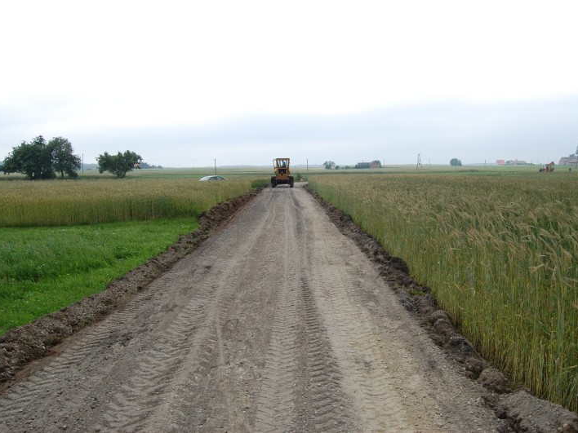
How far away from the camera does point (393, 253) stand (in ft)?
37.2

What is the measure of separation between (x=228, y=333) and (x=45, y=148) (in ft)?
238

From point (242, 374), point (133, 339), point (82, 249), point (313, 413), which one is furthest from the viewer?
point (82, 249)

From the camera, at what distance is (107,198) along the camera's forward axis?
21124 mm

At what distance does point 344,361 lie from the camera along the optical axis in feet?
17.7

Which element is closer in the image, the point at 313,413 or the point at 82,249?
the point at 313,413

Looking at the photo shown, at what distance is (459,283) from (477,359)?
1748 mm

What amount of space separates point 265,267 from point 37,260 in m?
5.05

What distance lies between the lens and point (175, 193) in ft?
74.6

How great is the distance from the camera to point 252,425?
4.05 m

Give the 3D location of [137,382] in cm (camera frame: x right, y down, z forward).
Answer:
(-163, 179, 494)

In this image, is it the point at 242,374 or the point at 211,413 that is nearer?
the point at 211,413

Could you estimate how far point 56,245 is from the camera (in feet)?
37.5

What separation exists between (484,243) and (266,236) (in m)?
9.02

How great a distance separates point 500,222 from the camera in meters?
7.66

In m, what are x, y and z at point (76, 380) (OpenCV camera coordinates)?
(-2.35, 1.82, 5.09)

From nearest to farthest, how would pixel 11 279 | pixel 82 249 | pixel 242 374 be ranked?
pixel 242 374 < pixel 11 279 < pixel 82 249

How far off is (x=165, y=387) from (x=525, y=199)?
1147 cm

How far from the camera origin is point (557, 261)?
493 cm

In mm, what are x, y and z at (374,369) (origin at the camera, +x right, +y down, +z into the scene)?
(973, 1750, 5189)

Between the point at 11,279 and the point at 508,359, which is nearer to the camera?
the point at 508,359

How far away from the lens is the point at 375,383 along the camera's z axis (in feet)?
15.9

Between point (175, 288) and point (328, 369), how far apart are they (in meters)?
4.68
